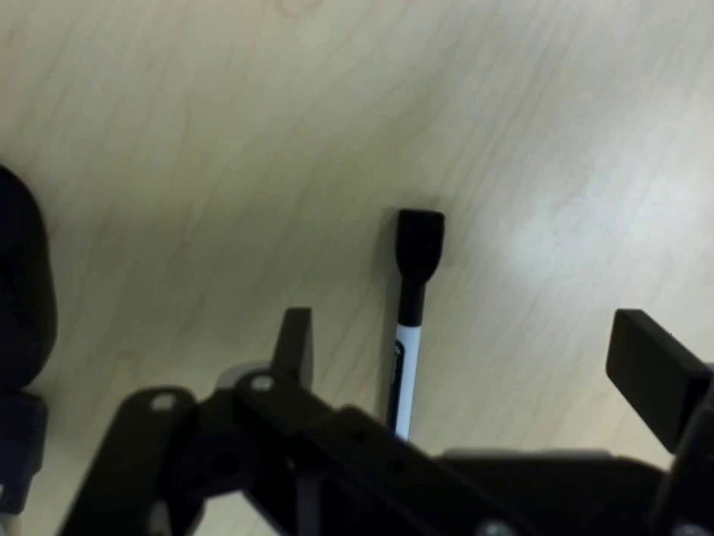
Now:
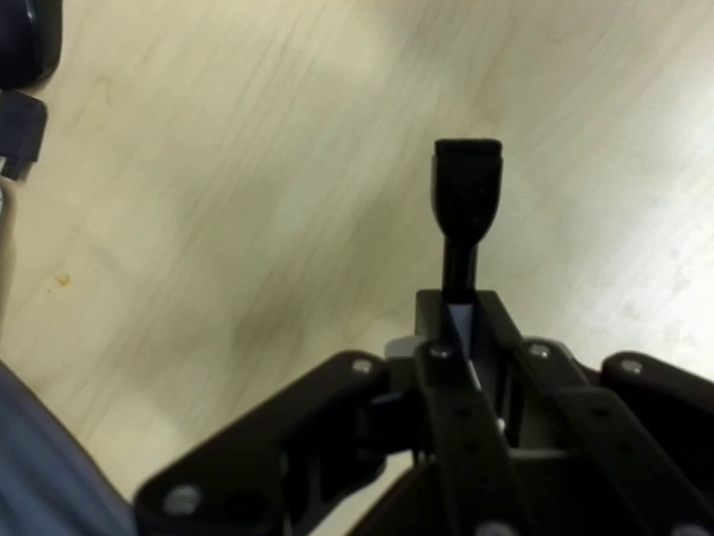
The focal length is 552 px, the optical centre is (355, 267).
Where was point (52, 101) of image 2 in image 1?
[52, 392]
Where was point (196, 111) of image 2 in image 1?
hidden
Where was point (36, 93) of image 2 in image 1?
[25, 379]
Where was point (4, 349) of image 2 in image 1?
out of view
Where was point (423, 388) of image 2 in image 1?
on the gripper
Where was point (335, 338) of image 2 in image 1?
out of view
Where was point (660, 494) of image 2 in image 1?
on the gripper
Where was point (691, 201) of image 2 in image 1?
out of view
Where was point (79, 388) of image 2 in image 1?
out of view
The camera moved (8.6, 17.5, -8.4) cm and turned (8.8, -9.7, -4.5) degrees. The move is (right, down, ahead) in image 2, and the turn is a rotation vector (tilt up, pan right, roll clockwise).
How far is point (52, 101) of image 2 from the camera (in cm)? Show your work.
In image 1: (52, 392)
Lens distortion: small
Corrected for the turn = (52, 392) rotated by (-8.8, 9.7, 4.5) degrees = (143, 451)
Parallax in y = 451 − 101 = 350 px
Pixels from centre = 451 − 267 = 184 px
Depth = (focal length × move down − pixels from centre × move ahead) / parallax = (552 × 17.5 − 184 × (-8.4)) / 350 = (9660 − (-1545.6)) / 350 = 11205.6 / 350 = 32.0 cm
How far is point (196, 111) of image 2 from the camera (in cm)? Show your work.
In image 1: hidden, so can't triangulate
Estimated depth ≈ 31.4 cm
